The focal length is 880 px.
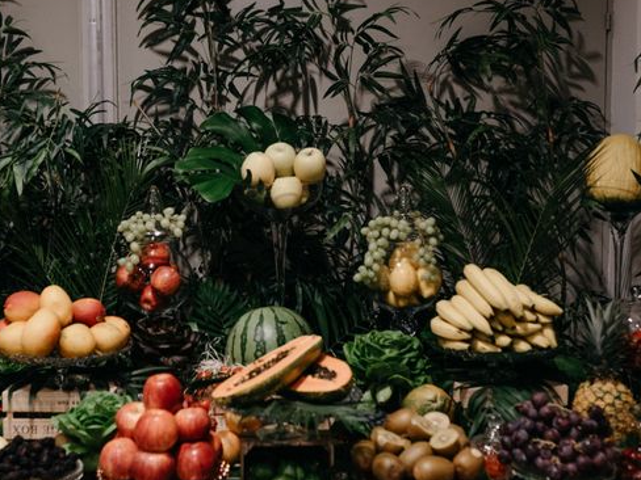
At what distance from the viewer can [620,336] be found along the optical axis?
2.96 metres

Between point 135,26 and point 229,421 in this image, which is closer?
point 229,421

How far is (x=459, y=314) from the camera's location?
9.60 feet

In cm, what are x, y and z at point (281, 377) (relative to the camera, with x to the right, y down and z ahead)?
(-10, 36, 232)

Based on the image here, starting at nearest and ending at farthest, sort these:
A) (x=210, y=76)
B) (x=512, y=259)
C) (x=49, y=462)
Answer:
(x=49, y=462) → (x=512, y=259) → (x=210, y=76)

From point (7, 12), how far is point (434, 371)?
2526mm

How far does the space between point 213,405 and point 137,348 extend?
17.4 inches

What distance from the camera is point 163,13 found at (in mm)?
3832

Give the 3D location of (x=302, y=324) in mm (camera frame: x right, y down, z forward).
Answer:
(-61, 292, 3040)

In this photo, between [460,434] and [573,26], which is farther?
[573,26]

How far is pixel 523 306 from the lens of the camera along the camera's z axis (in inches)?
114

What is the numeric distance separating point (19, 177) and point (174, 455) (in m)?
1.48

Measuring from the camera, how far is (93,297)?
336cm

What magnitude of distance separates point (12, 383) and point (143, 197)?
3.22ft

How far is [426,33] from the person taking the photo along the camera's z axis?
4.05 m

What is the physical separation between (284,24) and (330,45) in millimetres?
282

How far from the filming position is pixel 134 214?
336 cm

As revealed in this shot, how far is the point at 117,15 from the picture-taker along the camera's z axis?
3992mm

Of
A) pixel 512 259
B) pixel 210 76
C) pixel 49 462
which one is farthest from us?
pixel 210 76

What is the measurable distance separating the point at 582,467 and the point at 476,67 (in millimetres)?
2191

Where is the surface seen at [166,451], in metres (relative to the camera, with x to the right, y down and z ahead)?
(-0.39, 0.54, 2.24)

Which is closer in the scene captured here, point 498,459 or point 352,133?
point 498,459

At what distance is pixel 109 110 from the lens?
3998mm
